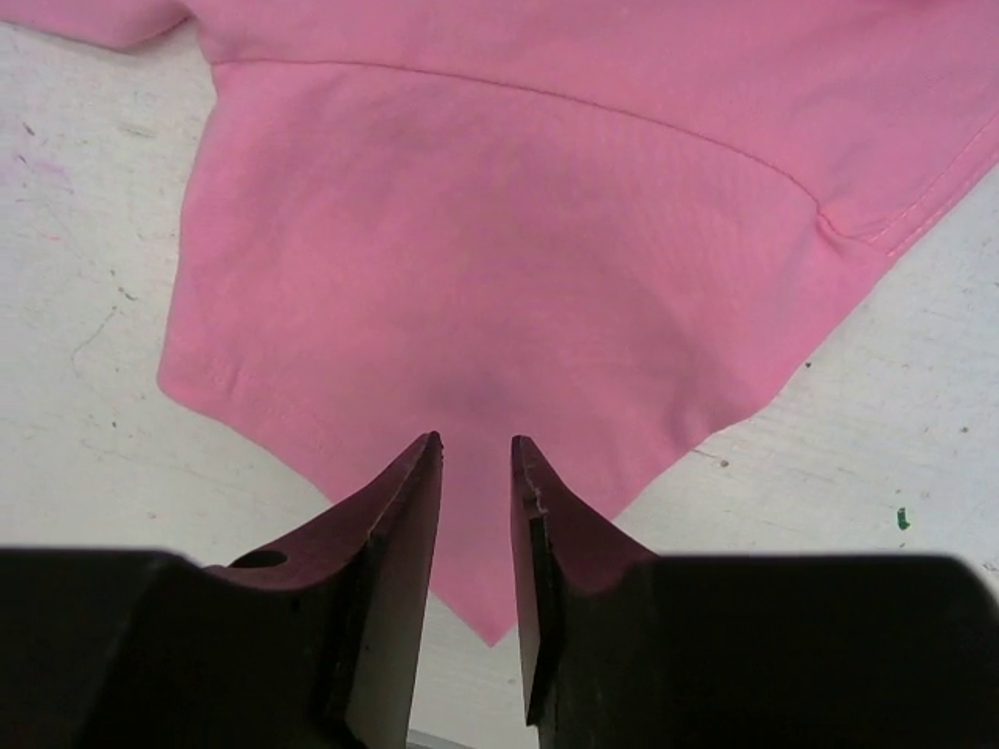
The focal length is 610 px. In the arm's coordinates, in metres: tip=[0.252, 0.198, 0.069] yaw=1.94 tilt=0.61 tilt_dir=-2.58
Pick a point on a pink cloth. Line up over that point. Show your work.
Pink cloth: pixel (573, 225)
Where the gripper would land: (503, 387)
Error right in the picture ≈ 0.021 m
Error up in the picture ≈ 0.053 m
Picture right, in the arm's axes = (cos(yaw), sin(yaw)) = (cos(1.94), sin(1.94)) = (-0.361, 0.933)
Picture up, in the arm's axes = (-sin(yaw), cos(yaw)) = (-0.933, -0.361)
Move = error right × picture right + error up × picture up = 0.021 × (-0.361, 0.933) + 0.053 × (-0.933, -0.361) = (-0.057, 0.000) m
New position = tip + move = (0.252, 0.198) + (-0.057, 0.000) = (0.195, 0.198) m
Length of the move = √((-0.057)² + 0.000²) = 0.057 m
Lined up before moving (within 0.02 m)? 0.057 ≥ 0.02, so no
